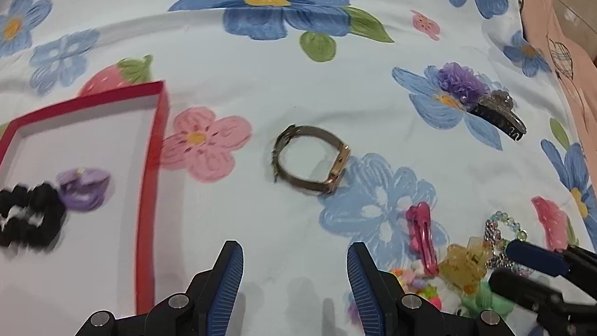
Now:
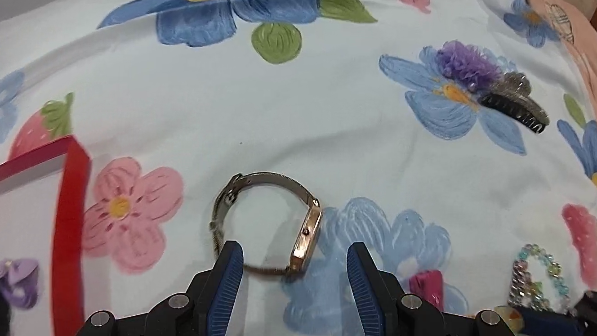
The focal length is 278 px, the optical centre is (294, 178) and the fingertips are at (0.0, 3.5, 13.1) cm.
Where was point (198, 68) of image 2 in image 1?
[258, 55]
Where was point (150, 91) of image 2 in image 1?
[221, 65]
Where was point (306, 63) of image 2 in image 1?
[339, 64]
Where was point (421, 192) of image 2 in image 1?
[417, 158]
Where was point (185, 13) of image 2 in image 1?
[248, 12]
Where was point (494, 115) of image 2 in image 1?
[478, 119]
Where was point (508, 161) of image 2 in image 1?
[485, 151]
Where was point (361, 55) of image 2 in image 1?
[379, 65]
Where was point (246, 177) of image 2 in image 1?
[298, 128]
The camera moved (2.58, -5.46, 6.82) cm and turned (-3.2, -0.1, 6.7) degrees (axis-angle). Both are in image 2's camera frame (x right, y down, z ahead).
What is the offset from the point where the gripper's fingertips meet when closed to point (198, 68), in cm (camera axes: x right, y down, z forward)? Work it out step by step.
In image 1: (258, 55)
Lens distortion: too large to triangulate
Estimated depth ≈ 20.9 cm
Right of the camera ≈ -8.1 cm
Down from the camera ≈ -9.2 cm
From the fingertips = (right, down, depth) - fingertips = (-8.1, -9.2, 20.9) - (0.0, 3.5, 13.1) = (-8.1, -12.7, 7.8) cm
Is that point where the fingertips would close? no
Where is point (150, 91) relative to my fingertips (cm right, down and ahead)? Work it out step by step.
In image 1: (221, 65)
Lens distortion: too large to triangulate
Estimated depth ≈ 19.4 cm
Right of the camera ≈ -11.6 cm
Down from the camera ≈ -7.0 cm
From the fingertips = (right, down, depth) - fingertips = (-11.6, -7.0, 19.4) - (0.0, 3.5, 13.1) = (-11.6, -10.5, 6.3) cm
Is that point where the fingertips would close? no
